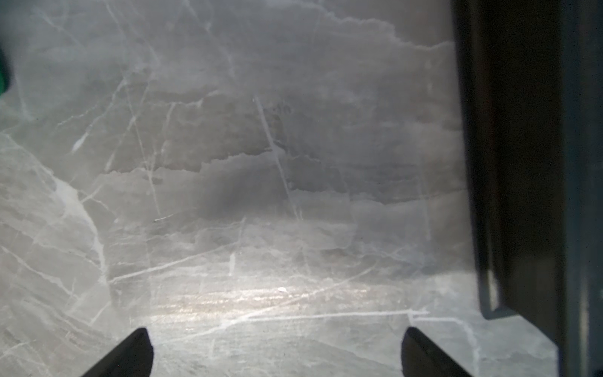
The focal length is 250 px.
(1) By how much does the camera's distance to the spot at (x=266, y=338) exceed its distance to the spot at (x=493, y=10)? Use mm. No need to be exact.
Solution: 33
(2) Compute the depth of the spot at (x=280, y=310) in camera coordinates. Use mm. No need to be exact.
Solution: 123
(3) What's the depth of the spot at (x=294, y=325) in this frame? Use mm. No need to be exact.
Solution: 125
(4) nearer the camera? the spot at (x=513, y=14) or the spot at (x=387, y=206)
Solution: spot at (x=513, y=14)
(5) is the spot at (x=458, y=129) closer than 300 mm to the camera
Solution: Yes.
